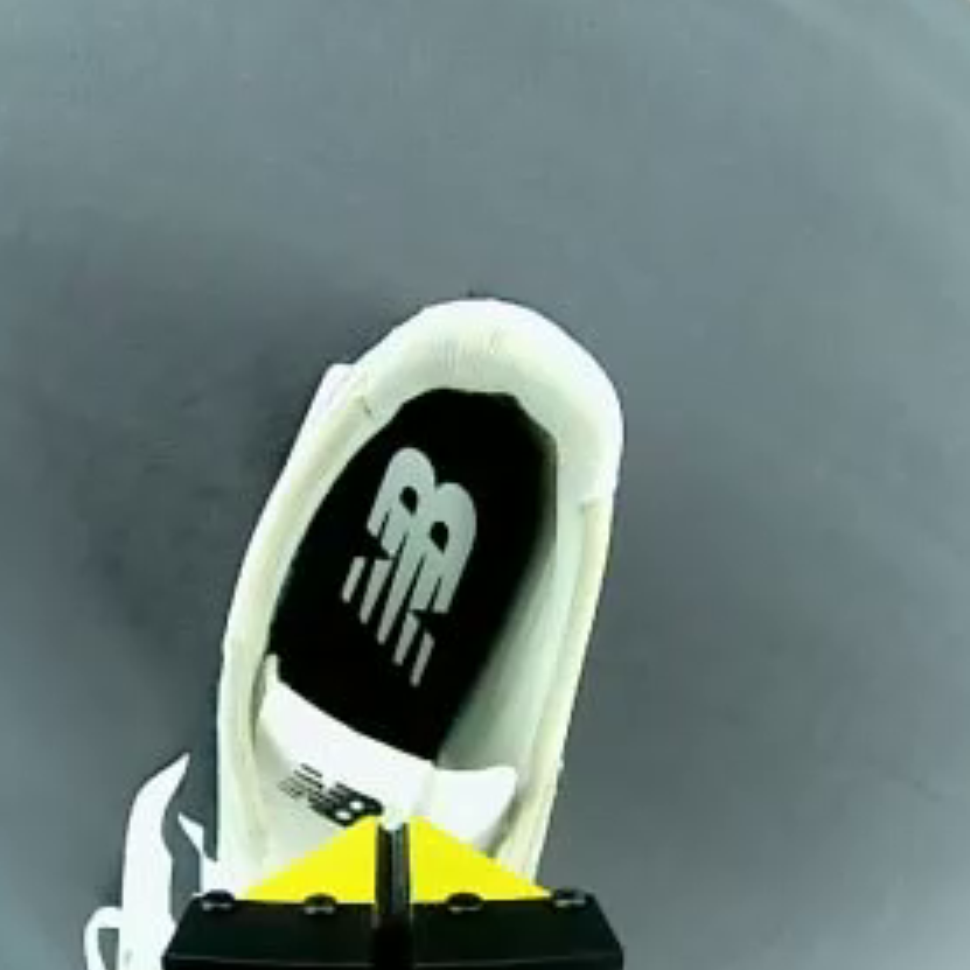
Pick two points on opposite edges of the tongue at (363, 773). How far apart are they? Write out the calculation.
Actual size ≈ 4.8 cm
Opposite edges: (258, 726), (491, 832)
Size in the image = √((491 − 258)² + (832 − 726)²) = 256 px
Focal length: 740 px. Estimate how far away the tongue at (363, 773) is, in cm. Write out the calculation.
Depth = focal length × actual size / size in the image = 740 × 4.8 / 256 = 13.9 cm
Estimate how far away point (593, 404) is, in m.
0.131
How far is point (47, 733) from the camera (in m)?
0.231
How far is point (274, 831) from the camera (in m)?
0.133
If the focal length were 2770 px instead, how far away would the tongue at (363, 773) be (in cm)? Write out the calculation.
Depth = focal length × actual size / size in the image = 2770 × 4.8 / 256 = 51.9 cm
